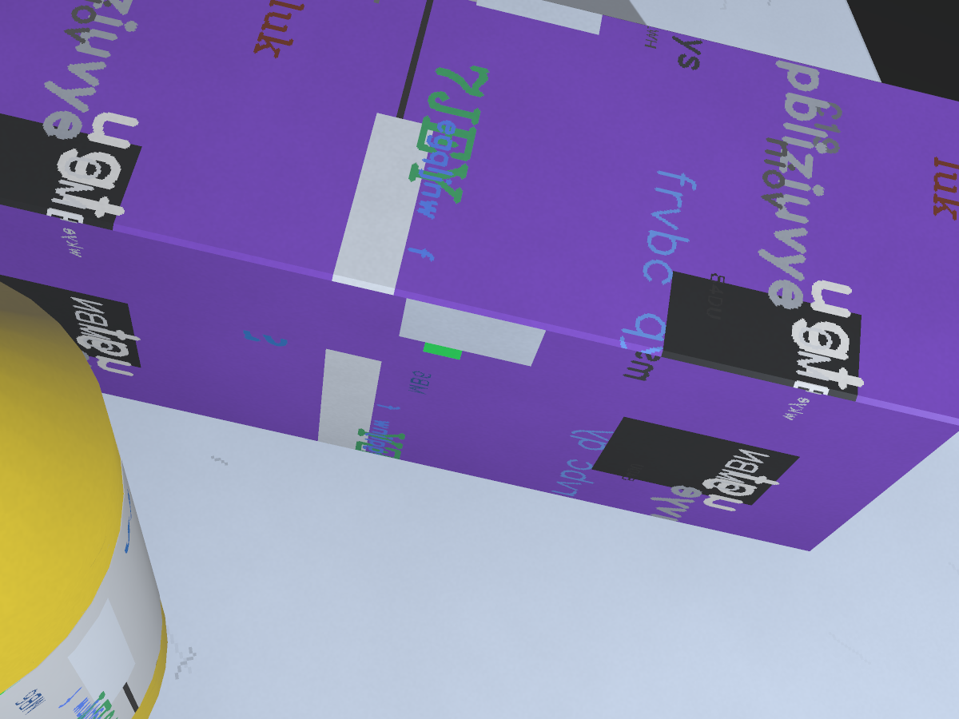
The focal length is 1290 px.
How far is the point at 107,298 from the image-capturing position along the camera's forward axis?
0.223 m

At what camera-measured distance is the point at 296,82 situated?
0.218 meters

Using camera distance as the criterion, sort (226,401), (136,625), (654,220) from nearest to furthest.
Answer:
(136,625) → (654,220) → (226,401)

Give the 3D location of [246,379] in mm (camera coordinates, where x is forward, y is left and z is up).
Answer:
(242, 44, -4)

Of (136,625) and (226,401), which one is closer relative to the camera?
(136,625)

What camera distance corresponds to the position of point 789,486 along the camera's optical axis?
242mm

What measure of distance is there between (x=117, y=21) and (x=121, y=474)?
0.089 meters

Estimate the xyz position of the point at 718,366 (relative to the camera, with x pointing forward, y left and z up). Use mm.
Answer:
(206, -38, -1)

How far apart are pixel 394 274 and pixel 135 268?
0.143ft

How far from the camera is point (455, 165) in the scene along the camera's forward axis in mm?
215

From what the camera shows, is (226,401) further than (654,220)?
Yes

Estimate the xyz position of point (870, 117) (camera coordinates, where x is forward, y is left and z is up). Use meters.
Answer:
(0.233, -0.071, 0.044)

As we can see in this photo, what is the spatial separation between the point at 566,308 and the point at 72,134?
0.084 meters

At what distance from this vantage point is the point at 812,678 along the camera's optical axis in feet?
0.844

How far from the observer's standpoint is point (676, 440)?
9.16 inches

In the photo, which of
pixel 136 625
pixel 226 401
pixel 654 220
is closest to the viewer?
pixel 136 625

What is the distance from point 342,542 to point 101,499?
0.105m

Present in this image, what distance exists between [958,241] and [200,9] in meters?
0.137

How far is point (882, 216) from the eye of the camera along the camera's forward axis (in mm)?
224

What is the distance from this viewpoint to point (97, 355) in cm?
24.5

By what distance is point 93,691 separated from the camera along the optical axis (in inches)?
7.37

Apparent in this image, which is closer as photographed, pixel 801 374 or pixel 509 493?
pixel 801 374

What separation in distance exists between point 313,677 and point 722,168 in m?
0.120
